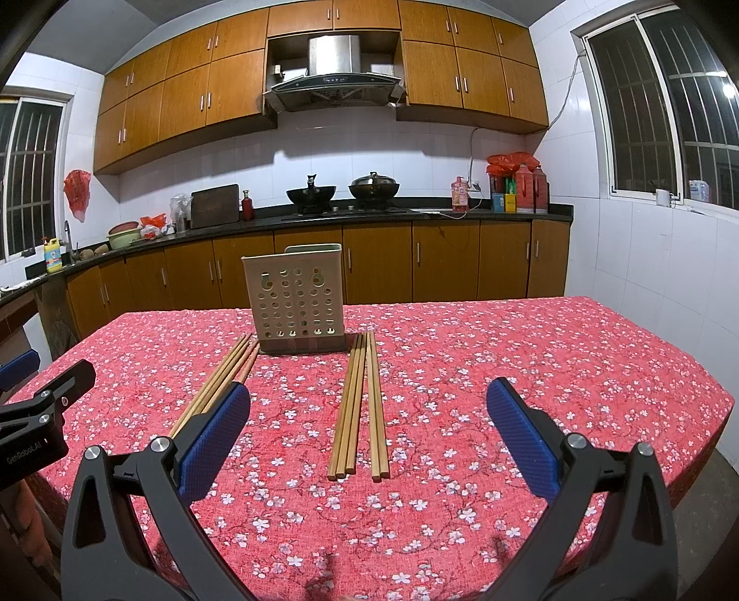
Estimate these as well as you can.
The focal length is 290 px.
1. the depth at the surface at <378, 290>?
162.5 centimeters
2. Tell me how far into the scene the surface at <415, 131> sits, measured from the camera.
186.1 centimeters
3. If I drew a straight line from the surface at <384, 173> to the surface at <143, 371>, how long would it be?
197.6 centimeters
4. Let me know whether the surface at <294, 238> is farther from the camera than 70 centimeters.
yes
